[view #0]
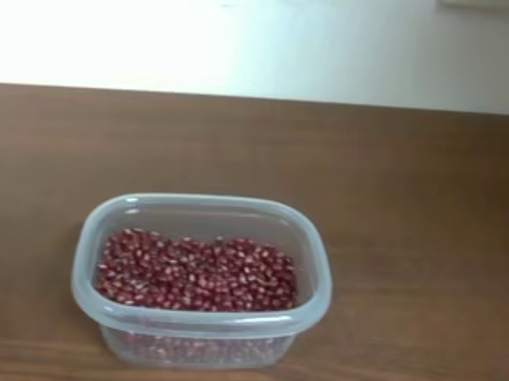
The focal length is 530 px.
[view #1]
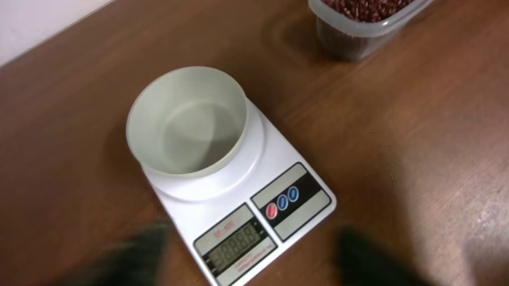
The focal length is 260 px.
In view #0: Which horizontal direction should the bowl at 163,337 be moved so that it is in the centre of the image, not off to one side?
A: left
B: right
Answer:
B: right
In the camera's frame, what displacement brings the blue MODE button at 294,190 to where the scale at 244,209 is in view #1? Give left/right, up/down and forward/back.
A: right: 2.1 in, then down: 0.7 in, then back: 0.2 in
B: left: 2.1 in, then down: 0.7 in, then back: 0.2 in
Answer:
B: left: 2.1 in, then down: 0.7 in, then back: 0.2 in
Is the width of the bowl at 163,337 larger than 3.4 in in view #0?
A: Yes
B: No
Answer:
A: Yes
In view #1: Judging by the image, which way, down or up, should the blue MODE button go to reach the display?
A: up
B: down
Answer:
B: down
